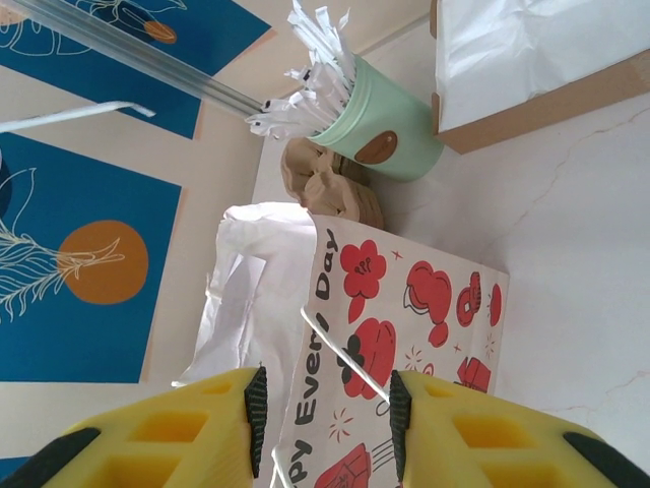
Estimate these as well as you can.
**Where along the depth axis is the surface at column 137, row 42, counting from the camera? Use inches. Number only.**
30.8

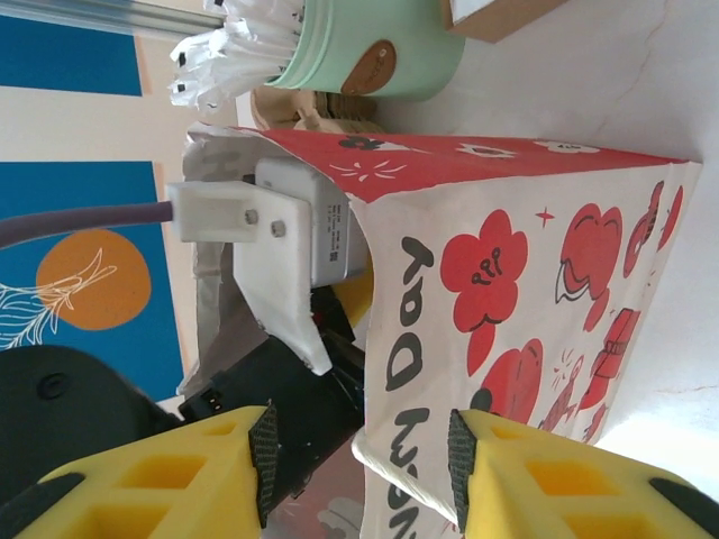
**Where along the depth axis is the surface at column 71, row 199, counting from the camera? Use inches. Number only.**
26.7

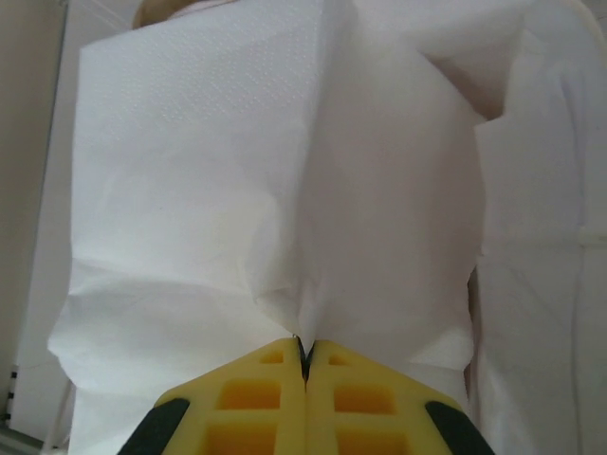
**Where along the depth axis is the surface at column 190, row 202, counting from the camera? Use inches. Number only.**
4.6

